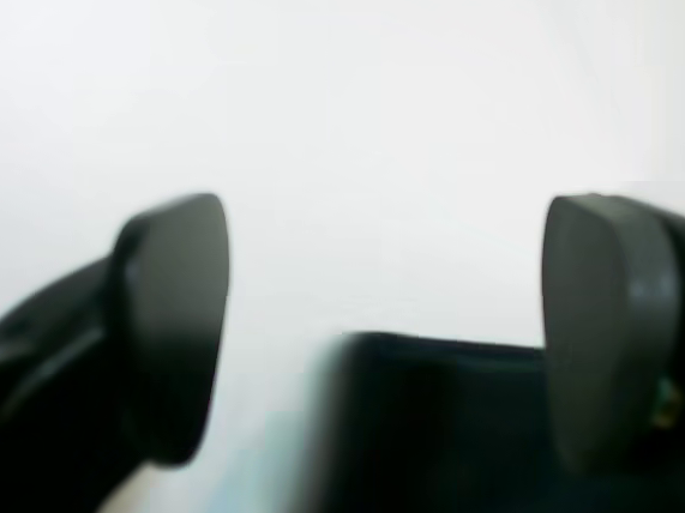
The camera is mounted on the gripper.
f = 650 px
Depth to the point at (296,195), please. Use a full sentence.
Seen from the camera, the point at (296,195) lies at a depth of 18.1 centimeters.
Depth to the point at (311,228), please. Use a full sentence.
Seen from the camera, the point at (311,228) lies at a depth of 18.3 centimeters.
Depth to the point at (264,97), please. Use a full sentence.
Seen from the camera, the point at (264,97) lies at a depth of 17.7 centimeters.
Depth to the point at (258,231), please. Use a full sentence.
Seen from the camera, the point at (258,231) lies at a depth of 17.5 centimeters.
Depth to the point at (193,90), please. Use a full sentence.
Seen from the camera, the point at (193,90) lies at a depth of 16.9 centimeters.
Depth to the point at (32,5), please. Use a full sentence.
Seen from the camera, the point at (32,5) lies at a depth of 15.3 centimeters.
